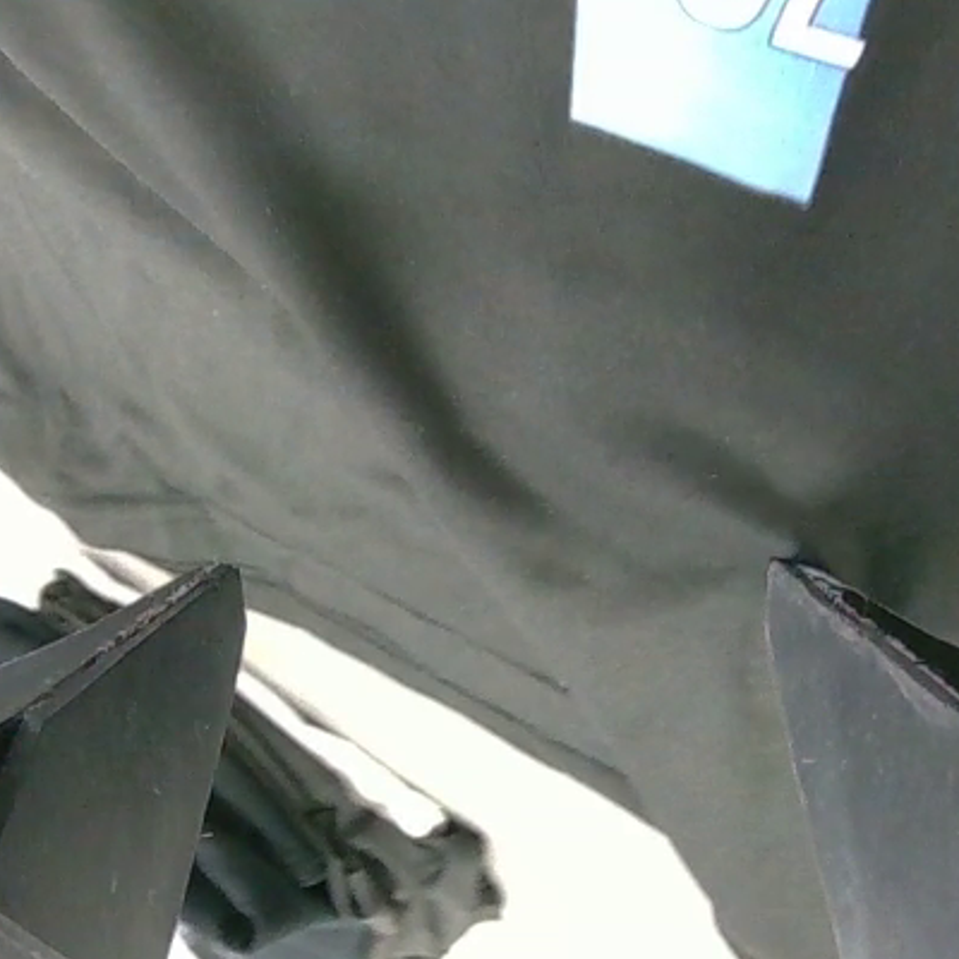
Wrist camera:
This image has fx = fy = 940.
How far across, left or right, is the black cloth @ x=212, y=192 from the jaws? Use cm.
left 4.5 centimeters
